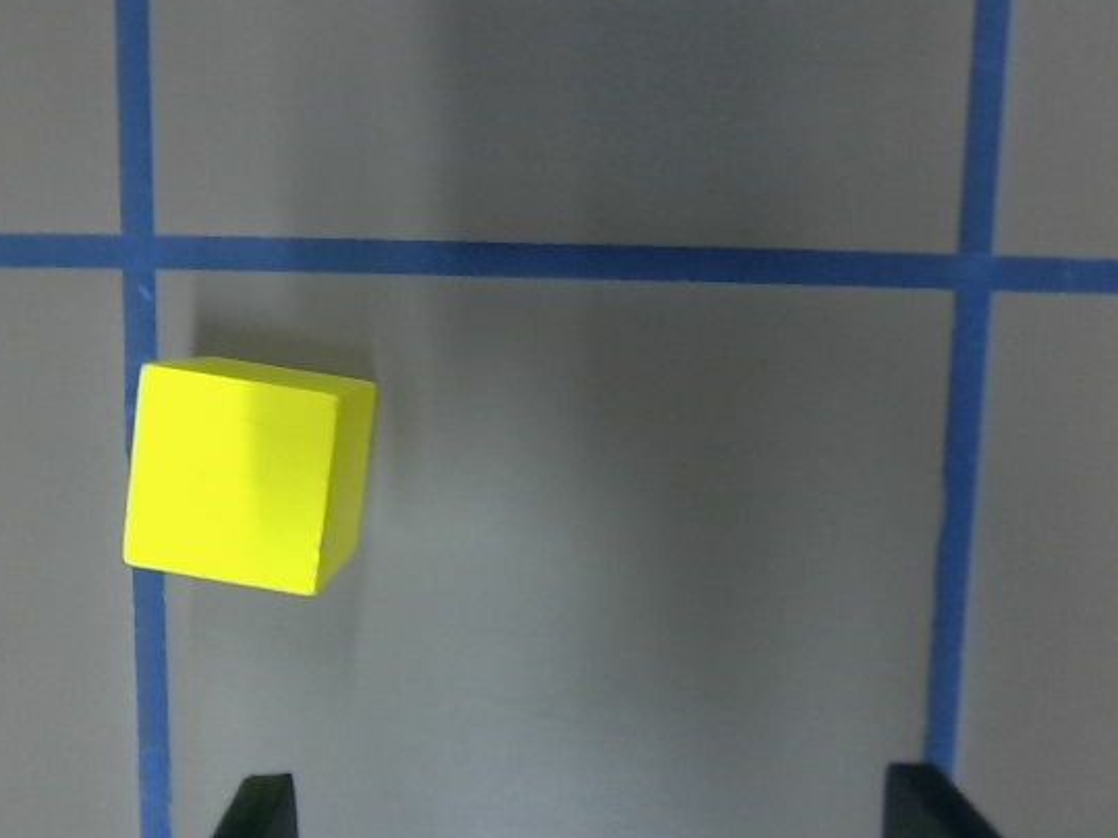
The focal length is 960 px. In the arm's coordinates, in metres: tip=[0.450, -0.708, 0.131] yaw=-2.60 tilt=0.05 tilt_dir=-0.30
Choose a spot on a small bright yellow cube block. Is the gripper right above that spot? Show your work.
Small bright yellow cube block: at (247, 457)
Going straight down, the gripper lands at: (570, 605)
Gap right in the image ≈ -0.079 m
Gap up in the image ≈ 0.051 m
Image right, in the arm's axes = (cos(yaw), sin(yaw)) = (cos(-2.60), sin(-2.60)) = (-0.857, -0.516)
Image up, in the arm's axes = (-sin(yaw), cos(yaw)) = (0.516, -0.857)
Move = gap right * image right + gap up * image up = -0.079 * (-0.857, -0.516) + 0.051 * (0.516, -0.857) = (0.094, -0.003) m
Target = tip + move = (0.450, -0.708) + (0.094, -0.003) = (0.544, -0.711) m
Length of the move = sqrt(0.094^2 + (-0.003)^2) = 0.094 m
Lined up (within 0.02 m)? 0.094 >= 0.02, so no
